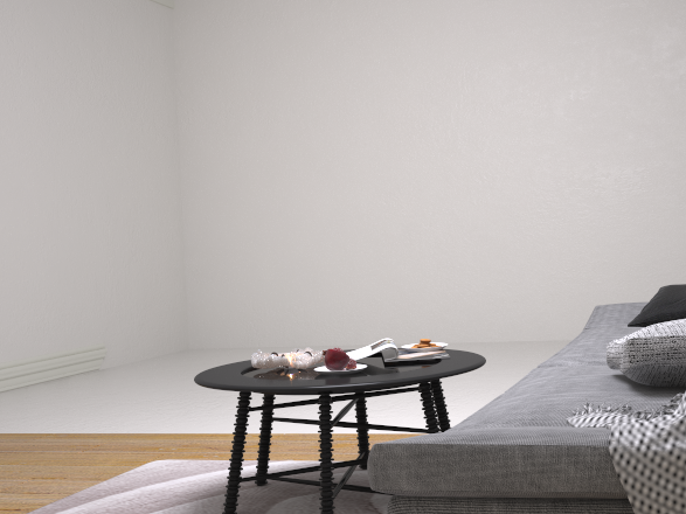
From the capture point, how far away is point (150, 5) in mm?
8695

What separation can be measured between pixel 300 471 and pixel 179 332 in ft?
18.7

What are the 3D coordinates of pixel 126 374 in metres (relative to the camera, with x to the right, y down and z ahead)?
(-1.50, 0.82, 7.48)

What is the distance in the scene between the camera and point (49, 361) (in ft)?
23.9

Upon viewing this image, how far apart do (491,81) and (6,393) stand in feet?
13.6

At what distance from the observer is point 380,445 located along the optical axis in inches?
71.0

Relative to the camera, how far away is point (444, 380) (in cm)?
614

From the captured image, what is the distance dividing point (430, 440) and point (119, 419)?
3.95 metres

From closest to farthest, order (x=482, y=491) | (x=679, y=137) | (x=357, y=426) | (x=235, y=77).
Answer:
(x=482, y=491), (x=357, y=426), (x=679, y=137), (x=235, y=77)

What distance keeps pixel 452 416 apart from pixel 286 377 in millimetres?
1831

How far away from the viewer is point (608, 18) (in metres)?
7.68

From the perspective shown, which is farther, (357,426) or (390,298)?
(390,298)

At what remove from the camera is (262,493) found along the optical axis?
3.56 meters

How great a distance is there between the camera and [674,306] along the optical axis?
3792 millimetres

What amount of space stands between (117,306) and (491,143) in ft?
10.3

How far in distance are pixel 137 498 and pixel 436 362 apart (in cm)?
113

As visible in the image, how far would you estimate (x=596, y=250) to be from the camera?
778cm

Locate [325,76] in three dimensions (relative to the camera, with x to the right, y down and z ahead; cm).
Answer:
(-14, -148, 853)

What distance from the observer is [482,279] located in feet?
26.6

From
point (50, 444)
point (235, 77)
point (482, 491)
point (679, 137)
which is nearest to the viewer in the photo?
point (482, 491)

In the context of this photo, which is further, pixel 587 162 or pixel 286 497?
pixel 587 162

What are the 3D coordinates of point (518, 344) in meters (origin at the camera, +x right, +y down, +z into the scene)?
(1.34, 0.67, 7.84)

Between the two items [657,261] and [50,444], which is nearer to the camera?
[50,444]
